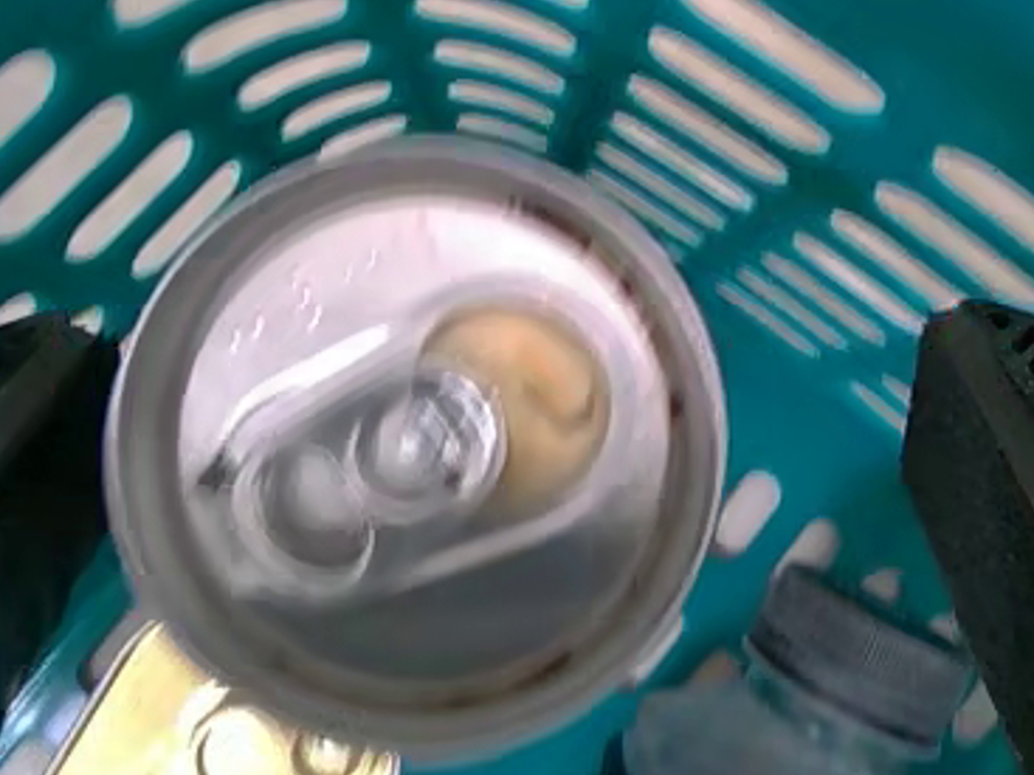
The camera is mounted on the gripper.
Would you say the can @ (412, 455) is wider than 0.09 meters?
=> No
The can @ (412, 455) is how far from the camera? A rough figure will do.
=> It's about 4 inches away.
